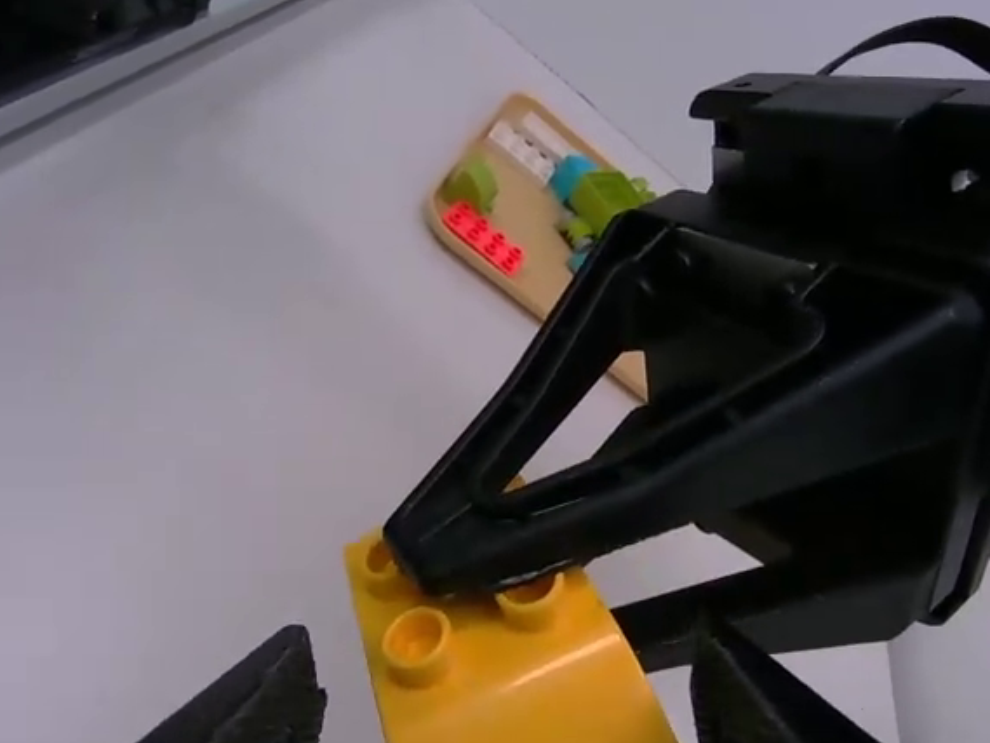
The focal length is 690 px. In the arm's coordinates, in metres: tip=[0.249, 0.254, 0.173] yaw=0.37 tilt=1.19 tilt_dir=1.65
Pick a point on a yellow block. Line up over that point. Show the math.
Yellow block: at (535, 735)
Spot straight below the gripper: (506, 661)
Offset right in the image ≈ -0.003 m
Offset up in the image ≈ -0.012 m
Image right, in the arm's axes = (cos(yaw), sin(yaw)) = (cos(0.37), sin(0.37)) = (0.932, 0.362)
Image up, in the arm's axes = (-sin(yaw), cos(yaw)) = (-0.362, 0.932)
Move = offset right · image right + offset up · image up = -0.003 · (0.932, 0.362) + (-0.012) · (-0.362, 0.932) = (0.002, -0.012) m
New position = tip + move = (0.249, 0.254) + (0.002, -0.012) = (0.251, 0.242) m
Distance to move = √(0.002² + (-0.012)²) = 0.012 m
Lined up before the move (within 0.02 m)? 0.012 < 0.02, so yes
